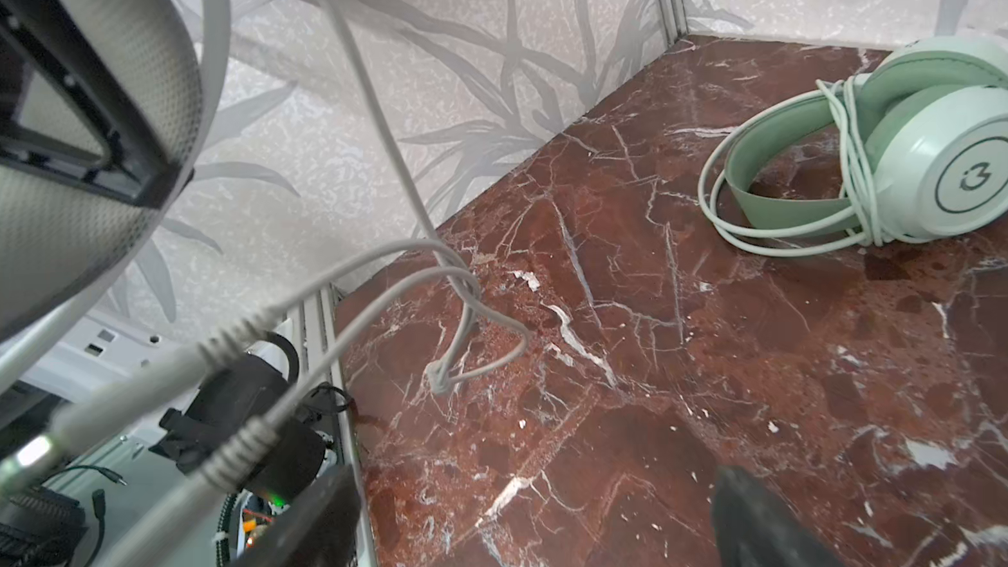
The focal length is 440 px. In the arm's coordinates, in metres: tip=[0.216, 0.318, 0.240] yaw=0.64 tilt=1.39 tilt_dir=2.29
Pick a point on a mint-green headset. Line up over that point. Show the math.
Mint-green headset: pixel (956, 162)
Spot straight below the gripper: below the image
Offset right in the image ≈ 0.239 m
Offset up in the image ≈ 0.202 m
Image right, in the arm's axes = (cos(yaw), sin(yaw)) = (cos(0.64), sin(0.64)) = (0.802, 0.597)
Image up, in the arm's axes = (-sin(yaw), cos(yaw)) = (-0.597, 0.802)
Move = offset right × image right + offset up × image up = 0.239 × (0.802, 0.597) + 0.202 × (-0.597, 0.802) = (0.071, 0.305) m
Goal = tip + move = (0.216, 0.318) + (0.071, 0.305) = (0.287, 0.623) m
Distance to move = √(0.071² + 0.305²) = 0.313 m
Lined up to begin with (within 0.02 m)? 0.313 ≥ 0.02, so no
